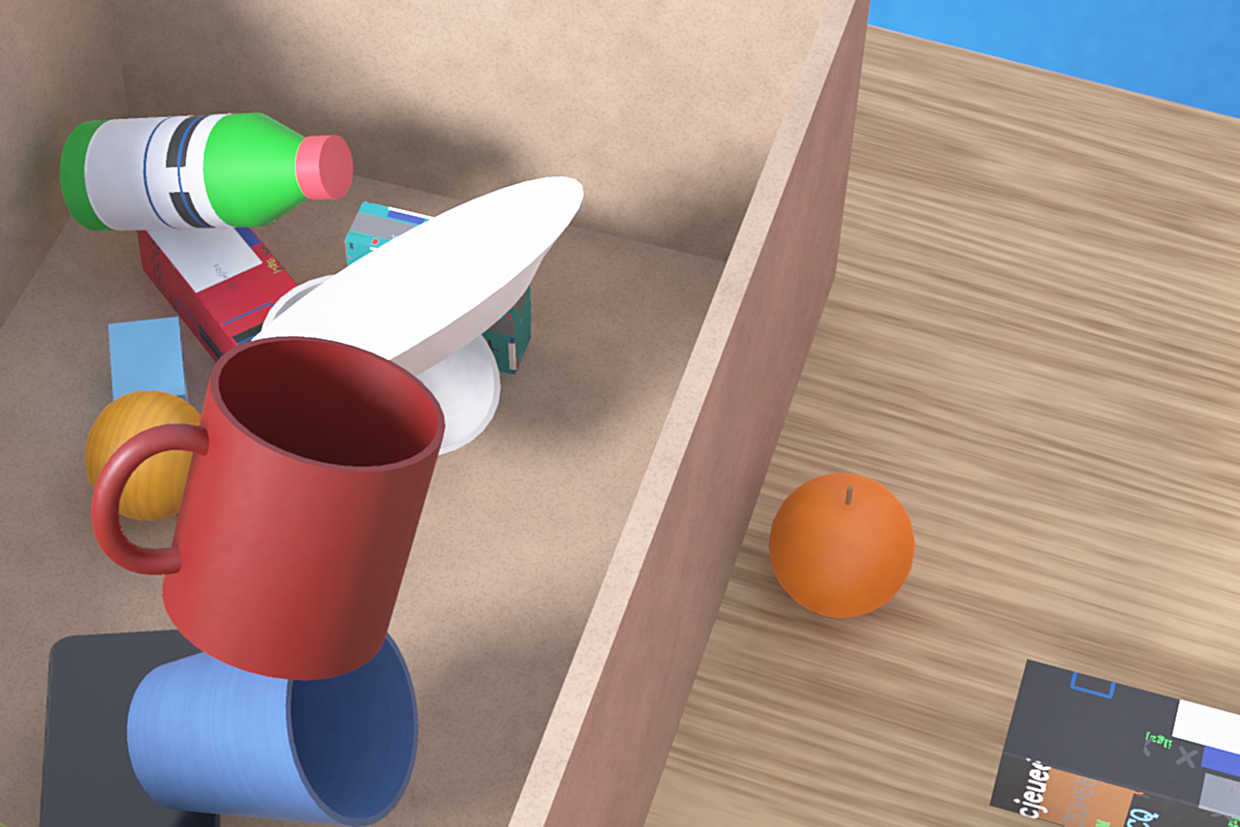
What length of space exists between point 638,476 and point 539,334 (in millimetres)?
105

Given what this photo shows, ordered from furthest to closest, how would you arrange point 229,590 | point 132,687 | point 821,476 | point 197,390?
point 197,390 → point 821,476 → point 132,687 → point 229,590

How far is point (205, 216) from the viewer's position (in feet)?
4.170

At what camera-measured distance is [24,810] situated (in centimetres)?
114.6

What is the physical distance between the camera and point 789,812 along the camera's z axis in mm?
1159

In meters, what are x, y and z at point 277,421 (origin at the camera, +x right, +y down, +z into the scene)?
(-0.132, 0.003, 1.026)

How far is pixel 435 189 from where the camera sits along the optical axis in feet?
4.587

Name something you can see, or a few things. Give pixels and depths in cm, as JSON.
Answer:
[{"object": "cup", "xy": [248, 750], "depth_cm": 101.4}, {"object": "bottle", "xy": [197, 171], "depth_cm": 125.8}]

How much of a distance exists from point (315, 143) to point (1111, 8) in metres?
1.634

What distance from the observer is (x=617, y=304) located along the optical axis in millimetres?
1352

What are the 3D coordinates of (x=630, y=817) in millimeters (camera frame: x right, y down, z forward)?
(4, 168, 1102)

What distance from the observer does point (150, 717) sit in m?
1.050

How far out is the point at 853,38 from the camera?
1.208 metres

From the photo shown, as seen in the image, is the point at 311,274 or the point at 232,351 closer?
the point at 232,351

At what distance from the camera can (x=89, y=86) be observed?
4.480ft

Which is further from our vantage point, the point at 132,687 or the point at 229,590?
the point at 132,687

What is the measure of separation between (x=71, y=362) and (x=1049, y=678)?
521 mm

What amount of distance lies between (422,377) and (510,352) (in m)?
0.059
